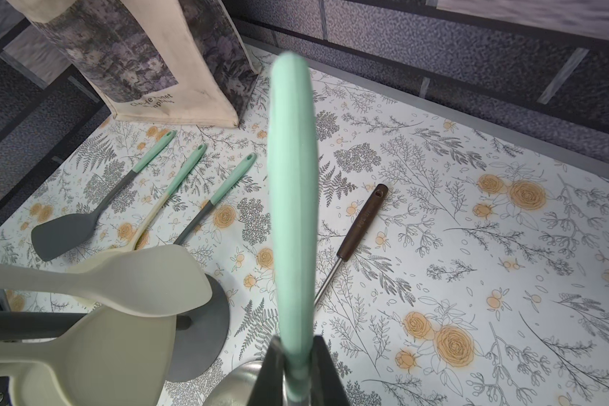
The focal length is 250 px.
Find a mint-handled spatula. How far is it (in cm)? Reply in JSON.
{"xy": [293, 160], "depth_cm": 5.9}
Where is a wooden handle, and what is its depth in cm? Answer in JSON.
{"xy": [357, 231], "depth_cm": 33.9}
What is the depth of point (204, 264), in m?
0.40
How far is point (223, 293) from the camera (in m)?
0.37
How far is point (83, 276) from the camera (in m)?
0.21
